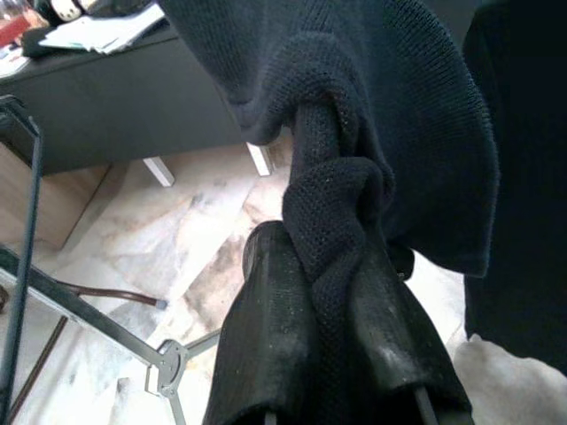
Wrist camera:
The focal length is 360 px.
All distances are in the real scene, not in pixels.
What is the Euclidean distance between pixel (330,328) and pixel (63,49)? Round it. 117 cm.
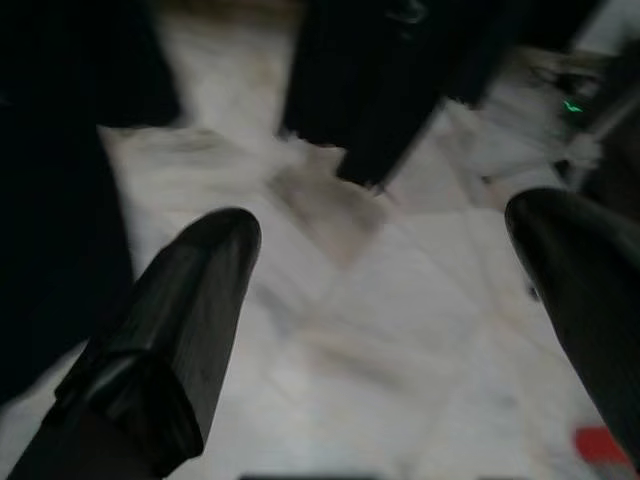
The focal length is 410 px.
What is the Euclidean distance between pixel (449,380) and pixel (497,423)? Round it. 12 cm.
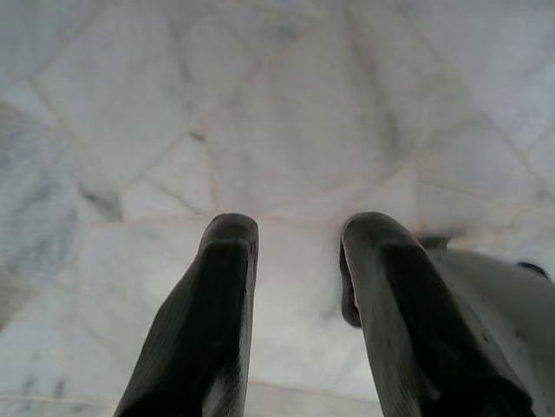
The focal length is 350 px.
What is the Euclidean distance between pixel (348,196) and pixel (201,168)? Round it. 27 cm.
